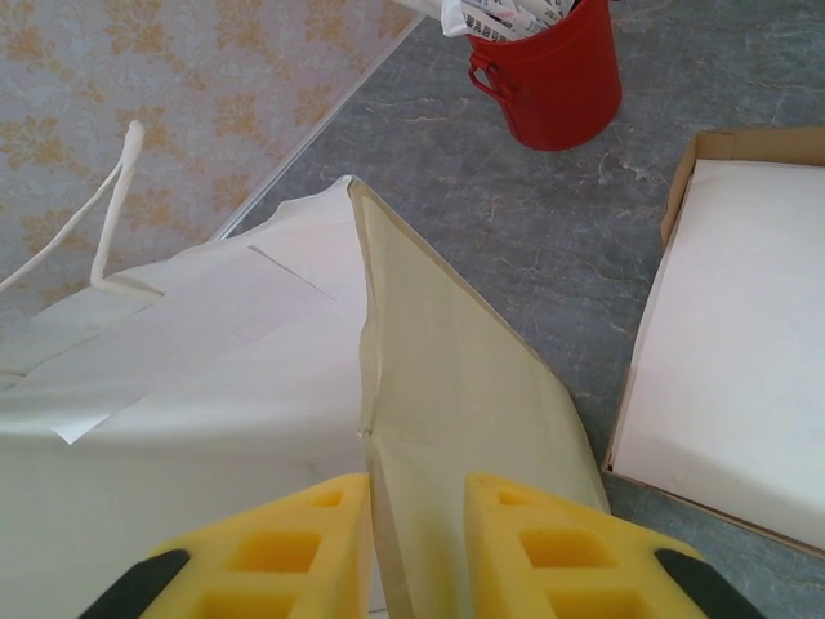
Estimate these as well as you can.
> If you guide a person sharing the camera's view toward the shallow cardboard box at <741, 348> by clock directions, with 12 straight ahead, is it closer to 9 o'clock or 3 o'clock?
3 o'clock.
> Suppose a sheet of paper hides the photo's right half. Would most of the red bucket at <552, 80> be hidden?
Yes.
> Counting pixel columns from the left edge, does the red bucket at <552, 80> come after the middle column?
Yes.
